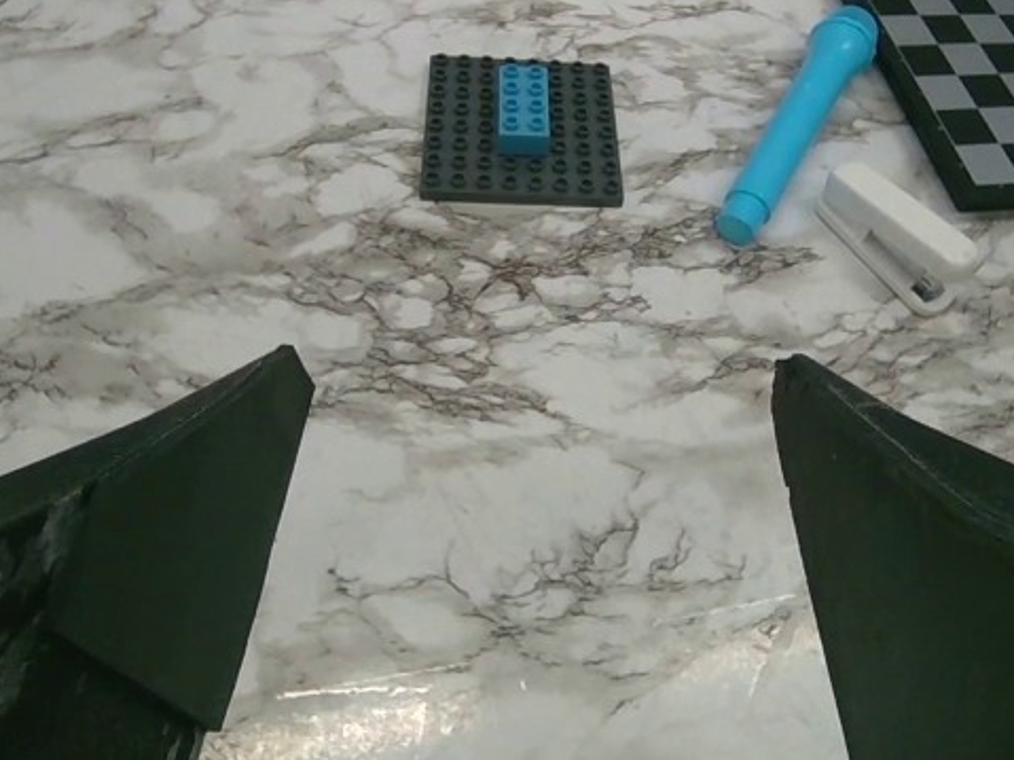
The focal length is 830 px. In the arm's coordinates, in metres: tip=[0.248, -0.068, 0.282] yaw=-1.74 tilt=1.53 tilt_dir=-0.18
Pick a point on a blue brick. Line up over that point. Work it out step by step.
Blue brick: at (526, 119)
Where the gripper would land: (486, 686)
Gap right in the image ≈ 0.005 m
Gap up in the image ≈ 0.321 m
Image right, in the arm's axes = (cos(yaw), sin(yaw)) = (cos(-1.74), sin(-1.74)) = (-0.168, -0.986)
Image up, in the arm's axes = (-sin(yaw), cos(yaw)) = (0.986, -0.168)
Move = gap right × image right + gap up × image up = 0.005 × (-0.168, -0.986) + 0.321 × (0.986, -0.168) = (0.316, -0.059) m
Goal = tip + move = (0.248, -0.068) + (0.316, -0.059) = (0.564, -0.127) m
Length of the move = √(0.316² + (-0.059)²) = 0.321 m
Lined up before the move (within 0.02 m)? 0.321 ≥ 0.02, so no
